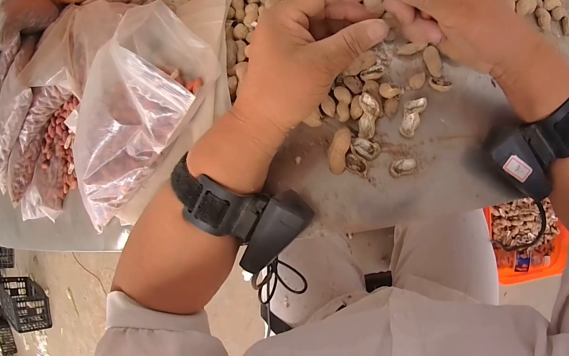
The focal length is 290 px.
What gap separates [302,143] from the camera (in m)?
0.26

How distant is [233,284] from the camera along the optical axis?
102.6 centimetres

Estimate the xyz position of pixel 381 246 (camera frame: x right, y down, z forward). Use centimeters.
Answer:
(34.0, 24.6, 98.5)

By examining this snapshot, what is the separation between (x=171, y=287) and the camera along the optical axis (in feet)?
0.70

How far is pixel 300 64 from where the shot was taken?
0.558ft

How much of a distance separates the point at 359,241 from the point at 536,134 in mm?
865

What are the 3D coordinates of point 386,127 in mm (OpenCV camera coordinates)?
(88, -44, 241)

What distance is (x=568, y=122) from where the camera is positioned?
12.7 cm

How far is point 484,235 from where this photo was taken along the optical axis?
431 mm

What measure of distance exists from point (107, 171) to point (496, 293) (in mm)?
629

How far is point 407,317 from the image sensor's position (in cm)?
22.7

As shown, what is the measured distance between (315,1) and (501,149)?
16.9cm

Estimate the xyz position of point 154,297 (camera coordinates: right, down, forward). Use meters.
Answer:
(-0.113, 0.098, 0.214)

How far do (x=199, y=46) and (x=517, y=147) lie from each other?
297mm

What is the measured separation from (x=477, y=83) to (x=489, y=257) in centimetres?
37.3

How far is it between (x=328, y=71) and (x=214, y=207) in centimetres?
11.5

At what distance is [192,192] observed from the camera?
0.20m

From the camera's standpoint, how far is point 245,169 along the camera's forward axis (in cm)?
19.8
